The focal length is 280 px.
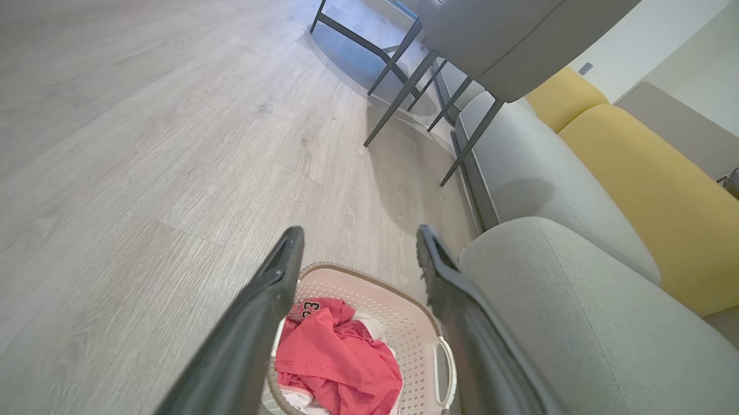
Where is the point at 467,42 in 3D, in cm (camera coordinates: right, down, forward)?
(30.7, -47.2, 85.3)

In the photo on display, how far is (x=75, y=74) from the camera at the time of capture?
0.640 m

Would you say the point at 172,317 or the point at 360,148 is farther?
the point at 360,148

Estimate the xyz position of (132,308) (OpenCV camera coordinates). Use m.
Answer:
(-0.366, 0.175, 0.425)

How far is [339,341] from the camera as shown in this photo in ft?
1.540

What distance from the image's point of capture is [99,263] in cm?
44.2

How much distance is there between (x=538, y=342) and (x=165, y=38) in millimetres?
1288

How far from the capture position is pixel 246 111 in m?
0.869

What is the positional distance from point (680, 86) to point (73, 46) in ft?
9.892

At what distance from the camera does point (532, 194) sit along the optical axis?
3.165 ft

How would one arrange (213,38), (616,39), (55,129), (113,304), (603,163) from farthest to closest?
(616,39) > (603,163) > (213,38) > (55,129) > (113,304)

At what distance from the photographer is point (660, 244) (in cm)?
111.7

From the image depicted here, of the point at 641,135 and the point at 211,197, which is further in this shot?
the point at 641,135

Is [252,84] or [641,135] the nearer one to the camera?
[252,84]

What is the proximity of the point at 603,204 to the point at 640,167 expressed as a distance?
0.567 m

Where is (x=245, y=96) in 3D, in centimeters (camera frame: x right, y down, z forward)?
(-39.7, -32.7, 91.2)

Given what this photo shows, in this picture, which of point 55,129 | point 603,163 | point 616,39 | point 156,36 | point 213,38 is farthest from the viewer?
point 616,39

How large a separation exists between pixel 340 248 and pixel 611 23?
96.0 centimetres

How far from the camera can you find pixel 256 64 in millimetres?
1061

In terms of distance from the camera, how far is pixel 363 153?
41.71 inches

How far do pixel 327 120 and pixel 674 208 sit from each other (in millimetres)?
1500

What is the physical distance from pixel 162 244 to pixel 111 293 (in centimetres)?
11.1

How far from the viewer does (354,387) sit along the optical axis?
0.447m
